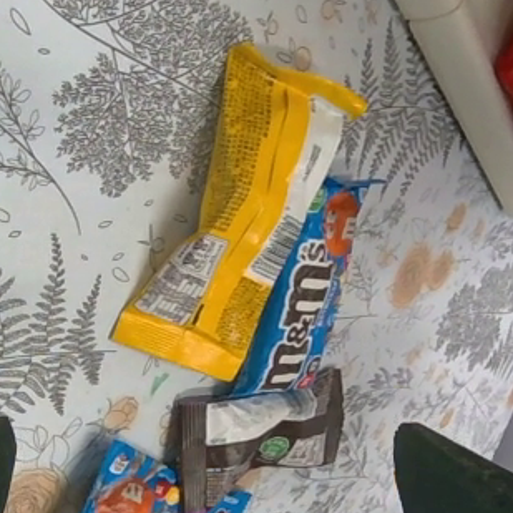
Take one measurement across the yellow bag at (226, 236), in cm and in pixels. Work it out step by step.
True size ≈ 12.9 cm
Opposite edges: (171, 360), (300, 74)
Apparent size = √((300 − 171)² + (360 − 74)²) = 314 px
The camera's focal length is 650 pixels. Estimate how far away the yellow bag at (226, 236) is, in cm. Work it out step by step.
Distance from the camera = focal length × true size / apparent size = 650 × 12.9 / 314 = 26.7 cm
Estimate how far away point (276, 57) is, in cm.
27.2
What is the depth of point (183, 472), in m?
0.32
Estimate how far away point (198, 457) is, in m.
0.33
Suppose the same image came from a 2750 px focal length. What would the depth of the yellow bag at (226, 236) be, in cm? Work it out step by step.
Distance from the camera = focal length × true size / apparent size = 2750 × 12.9 / 314 = 113.0 cm
